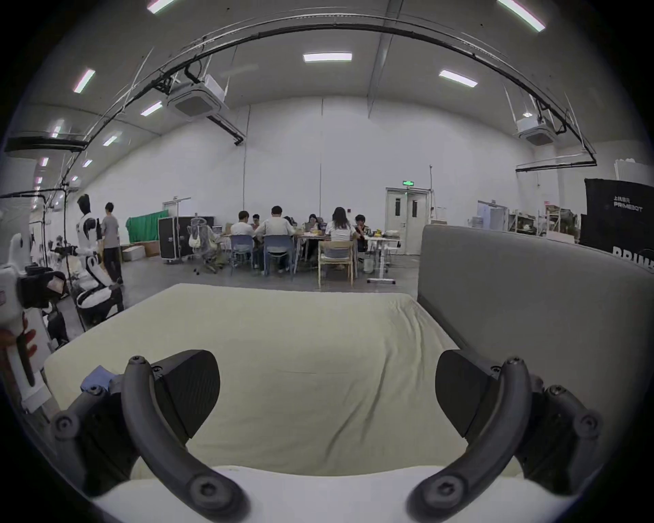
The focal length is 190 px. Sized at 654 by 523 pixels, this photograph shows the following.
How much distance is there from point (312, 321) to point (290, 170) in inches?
229.67

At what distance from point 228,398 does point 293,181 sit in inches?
242.38

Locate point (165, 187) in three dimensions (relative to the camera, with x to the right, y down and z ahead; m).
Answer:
(-6.833, -3.154, 5.934)

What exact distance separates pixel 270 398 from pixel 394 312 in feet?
2.689

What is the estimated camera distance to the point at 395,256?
6060 millimetres

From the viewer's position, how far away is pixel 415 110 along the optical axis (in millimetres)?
4998

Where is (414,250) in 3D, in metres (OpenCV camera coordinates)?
(2.984, -0.408, 6.230)

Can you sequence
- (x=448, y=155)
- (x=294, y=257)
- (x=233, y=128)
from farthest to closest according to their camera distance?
(x=448, y=155) → (x=233, y=128) → (x=294, y=257)

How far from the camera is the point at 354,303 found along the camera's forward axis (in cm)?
120.4

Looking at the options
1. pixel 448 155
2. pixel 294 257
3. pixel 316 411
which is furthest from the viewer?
pixel 448 155

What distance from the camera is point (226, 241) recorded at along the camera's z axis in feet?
14.044

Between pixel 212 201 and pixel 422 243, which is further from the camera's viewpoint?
pixel 212 201

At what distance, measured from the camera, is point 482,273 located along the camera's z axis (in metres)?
0.577

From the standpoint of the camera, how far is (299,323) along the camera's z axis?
3.122ft

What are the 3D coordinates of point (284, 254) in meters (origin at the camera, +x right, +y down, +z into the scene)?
(-0.740, -0.135, 3.307)

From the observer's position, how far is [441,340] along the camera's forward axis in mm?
741

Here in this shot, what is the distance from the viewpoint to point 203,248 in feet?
11.140

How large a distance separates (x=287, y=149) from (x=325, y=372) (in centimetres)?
650.6

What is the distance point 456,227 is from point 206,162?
7911mm

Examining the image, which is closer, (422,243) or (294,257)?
(422,243)

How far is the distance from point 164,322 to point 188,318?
151 millimetres

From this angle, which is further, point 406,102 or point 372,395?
point 406,102

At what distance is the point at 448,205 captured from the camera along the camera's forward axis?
5697 millimetres
